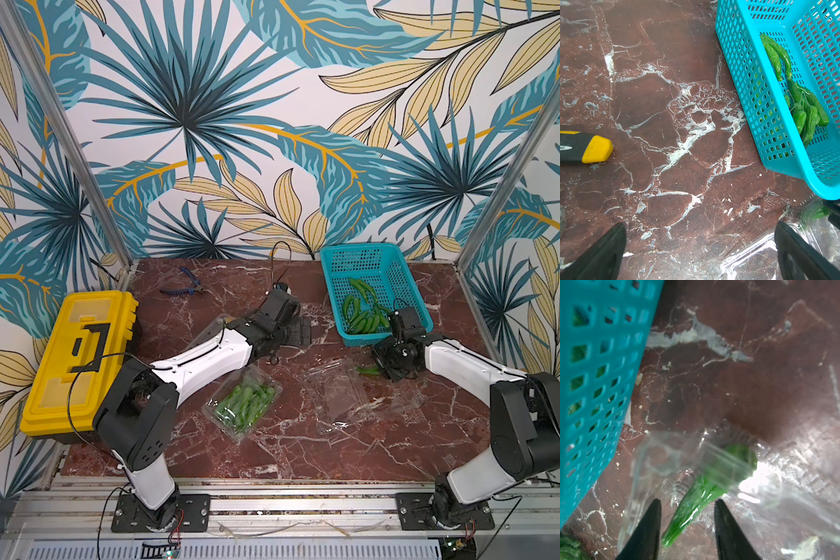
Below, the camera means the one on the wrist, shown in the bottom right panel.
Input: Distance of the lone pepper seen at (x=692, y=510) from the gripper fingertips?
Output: 26 mm.
